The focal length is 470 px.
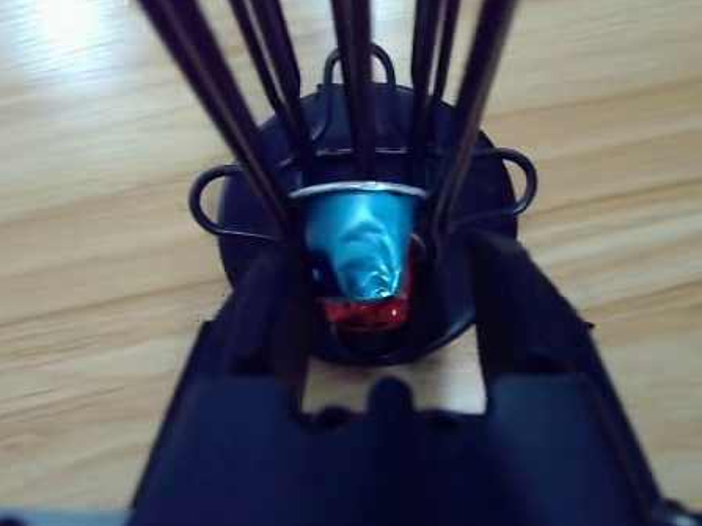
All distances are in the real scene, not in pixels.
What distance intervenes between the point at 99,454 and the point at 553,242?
0.178 m

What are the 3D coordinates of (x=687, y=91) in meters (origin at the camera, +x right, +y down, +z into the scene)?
(0.142, -0.073, 0.186)

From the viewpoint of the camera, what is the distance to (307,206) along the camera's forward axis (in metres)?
0.117

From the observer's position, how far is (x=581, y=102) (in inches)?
7.41

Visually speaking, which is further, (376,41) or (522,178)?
(376,41)

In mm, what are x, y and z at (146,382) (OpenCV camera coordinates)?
(-71, 42, 169)

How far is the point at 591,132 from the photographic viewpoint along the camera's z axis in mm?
184

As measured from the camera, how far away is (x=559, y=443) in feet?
0.183

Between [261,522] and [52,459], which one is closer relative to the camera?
[261,522]

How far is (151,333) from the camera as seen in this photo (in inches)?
6.84

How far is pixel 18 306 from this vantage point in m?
0.180

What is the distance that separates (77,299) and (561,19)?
0.228 meters

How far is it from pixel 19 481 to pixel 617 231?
0.231m

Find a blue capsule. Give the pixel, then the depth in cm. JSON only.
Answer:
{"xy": [360, 248], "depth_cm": 11.0}

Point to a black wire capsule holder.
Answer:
(344,60)

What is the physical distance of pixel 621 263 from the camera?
0.169 m

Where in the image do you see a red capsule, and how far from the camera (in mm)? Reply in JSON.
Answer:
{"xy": [363, 317], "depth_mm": 127}

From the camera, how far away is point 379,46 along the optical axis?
0.661ft

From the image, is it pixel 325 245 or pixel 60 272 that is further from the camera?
pixel 60 272
